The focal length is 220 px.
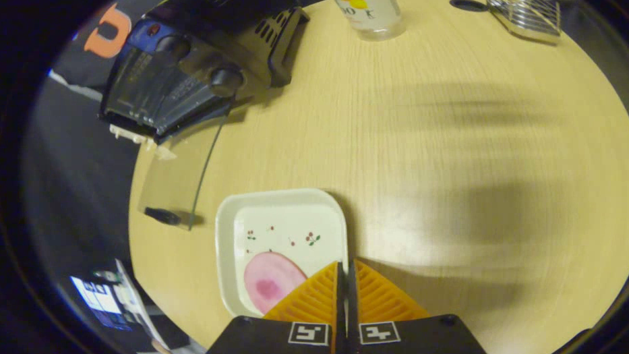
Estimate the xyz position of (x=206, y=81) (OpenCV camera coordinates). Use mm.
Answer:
(-113, -108, 180)

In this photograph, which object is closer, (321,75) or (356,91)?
(356,91)

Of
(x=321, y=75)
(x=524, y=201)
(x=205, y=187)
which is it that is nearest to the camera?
(x=524, y=201)

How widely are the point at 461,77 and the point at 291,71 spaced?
0.190 m

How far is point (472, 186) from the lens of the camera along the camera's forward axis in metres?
0.116

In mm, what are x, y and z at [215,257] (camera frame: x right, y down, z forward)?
(-125, 110, 227)

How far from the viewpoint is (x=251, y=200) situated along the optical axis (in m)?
0.191

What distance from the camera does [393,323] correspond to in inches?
2.40

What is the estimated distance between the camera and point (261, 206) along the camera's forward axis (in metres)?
0.194

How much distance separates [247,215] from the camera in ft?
0.659

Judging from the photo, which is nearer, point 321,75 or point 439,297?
point 439,297

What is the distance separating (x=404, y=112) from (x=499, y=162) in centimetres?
8.7

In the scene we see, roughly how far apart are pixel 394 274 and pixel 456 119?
13.9 centimetres

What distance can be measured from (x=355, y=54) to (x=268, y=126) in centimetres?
13.0

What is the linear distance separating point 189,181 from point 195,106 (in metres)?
0.124

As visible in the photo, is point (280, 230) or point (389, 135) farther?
point (280, 230)

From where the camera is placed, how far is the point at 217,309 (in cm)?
21.3

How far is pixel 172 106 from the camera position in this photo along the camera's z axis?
0.301 metres

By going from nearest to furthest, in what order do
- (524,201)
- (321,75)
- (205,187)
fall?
(524,201), (321,75), (205,187)

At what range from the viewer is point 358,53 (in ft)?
0.633

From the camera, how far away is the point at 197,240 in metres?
0.254

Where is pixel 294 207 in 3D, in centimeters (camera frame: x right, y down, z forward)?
(-1.7, 2.8, 17.7)

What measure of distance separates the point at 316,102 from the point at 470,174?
15.7 cm
